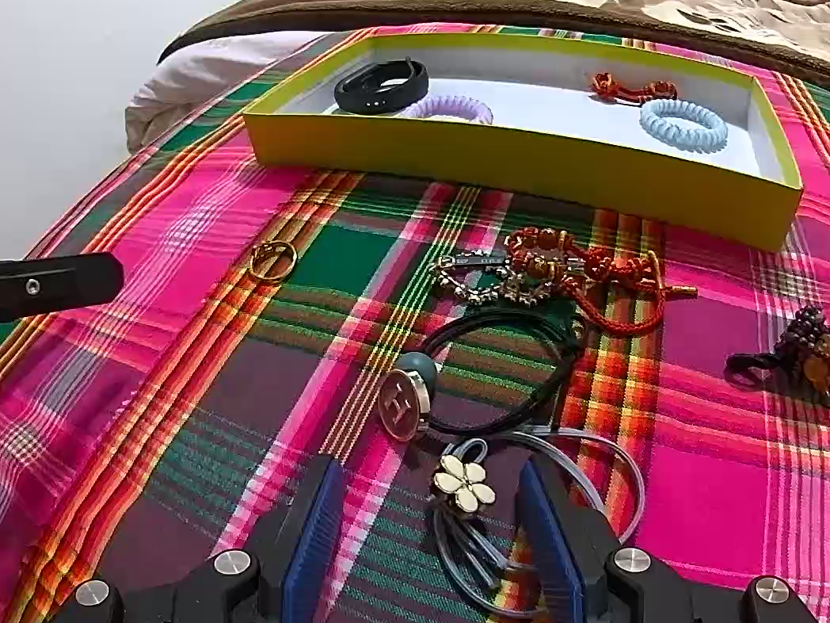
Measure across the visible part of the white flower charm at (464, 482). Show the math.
Real size ≈ 1.6 cm
Opposite edges: (440, 460), (488, 503)
Size in pixels = √((488 - 440)² + (503 - 460)²) = 64 px
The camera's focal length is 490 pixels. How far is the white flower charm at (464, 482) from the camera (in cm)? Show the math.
Depth = focal length × real size / size in pixels = 490 × 1.6 / 64 = 12.2 cm
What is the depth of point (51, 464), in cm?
14.3
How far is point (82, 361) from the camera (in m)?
0.178
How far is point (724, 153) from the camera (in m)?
0.217
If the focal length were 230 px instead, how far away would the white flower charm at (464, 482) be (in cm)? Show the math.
Depth = focal length × real size / size in pixels = 230 × 1.6 / 64 = 5.8 cm
